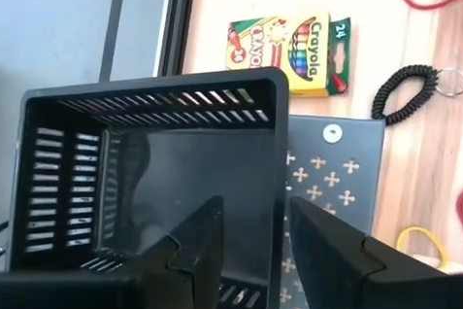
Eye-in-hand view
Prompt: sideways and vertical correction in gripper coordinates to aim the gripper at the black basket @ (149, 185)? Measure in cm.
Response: Move 6.4cm left and 3.3cm down.

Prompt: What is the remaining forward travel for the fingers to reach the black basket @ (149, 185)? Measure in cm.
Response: About 9.4cm.

